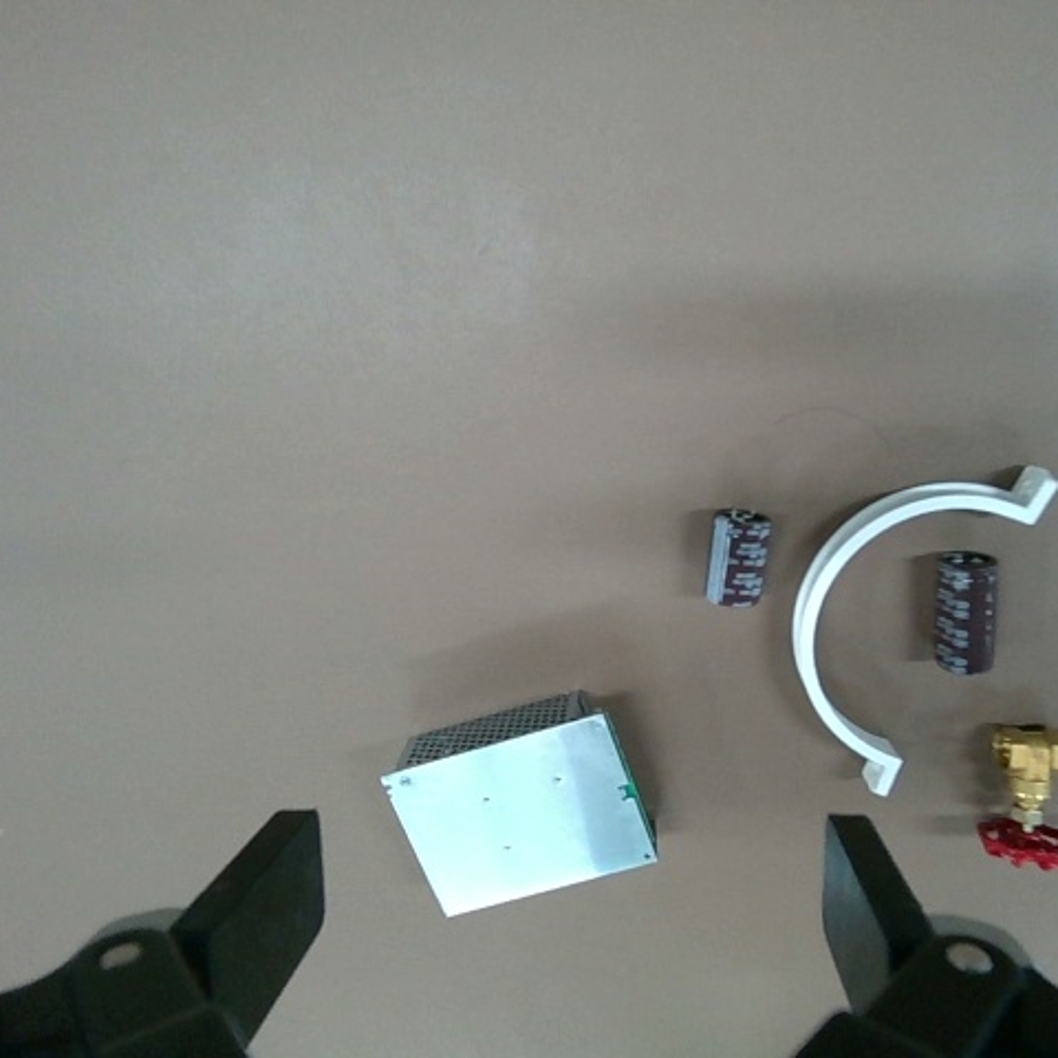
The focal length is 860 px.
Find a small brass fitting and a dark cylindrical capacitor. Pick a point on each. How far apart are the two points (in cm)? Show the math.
Small brass fitting: pixel (1032, 750), depth: about 47.7 cm
Dark cylindrical capacitor: pixel (964, 629), depth: about 45.1 cm
Gap across the image: about 8.7 cm
Depth gap = 47.7 - 45.1 = 2.6 cm
Straight-line distance = sqrt(gap across the image^2 + depth gap^2) = sqrt(8.7^2 + 2.6^2) = 9.1 cm
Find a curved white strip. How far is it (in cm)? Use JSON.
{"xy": [1023, 505], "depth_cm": 43.6}
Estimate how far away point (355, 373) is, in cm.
44.6
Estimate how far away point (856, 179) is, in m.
0.42
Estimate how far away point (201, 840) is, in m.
0.53
